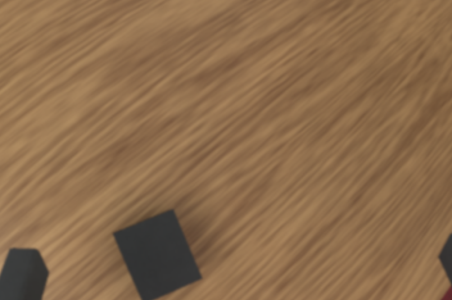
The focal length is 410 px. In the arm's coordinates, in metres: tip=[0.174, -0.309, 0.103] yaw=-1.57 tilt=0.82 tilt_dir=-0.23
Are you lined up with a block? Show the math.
Block: at (157, 255)
Going straight down, the gripper lands at: (164, 237)
Offset right in the image ≈ -0.005 m
Offset up in the image ≈ -0.011 m
Image right, in the arm's axes = (cos(yaw), sin(yaw)) = (cos(-1.57), sin(-1.57)) = (0.001, -1.000)
Image up, in the arm's axes = (-sin(yaw), cos(yaw)) = (1.000, 0.001)
Move = offset right × image right + offset up × image up = -0.005 × (0.001, -1.000) + (-0.011) × (1.000, 0.001) = (-0.011, 0.005) m
Goal = tip + move = (0.174, -0.309) + (-0.011, 0.005) = (0.163, -0.304) m
Distance to move = √((-0.011)² + 0.005²) = 0.012 m
Lined up (within 0.02 m)? 0.012 < 0.02, so yes
